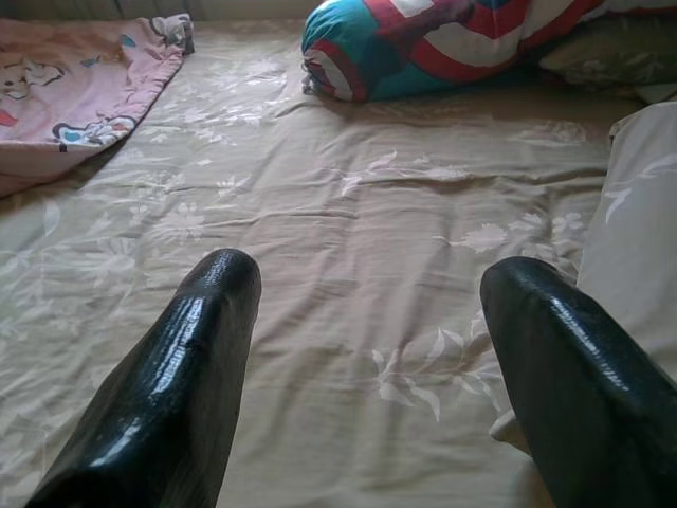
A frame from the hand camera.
The camera's distance to the surface at [472, 246] comes out to 57 centimetres.
The distance between the lens and the surface at [230, 243] is 58 centimetres.
Comparing the surface at [361, 487] with the surface at [85, 58], the nearer to the camera is the surface at [361, 487].
Along the camera's viewing axis, the surface at [656, 316] is 35 centimetres out.
Along the optical axis, the surface at [294, 120] is offset behind the surface at [219, 466] by 75 centimetres.
The direct distance between the surface at [361, 487] and the surface at [472, 246] works out to 34 centimetres.
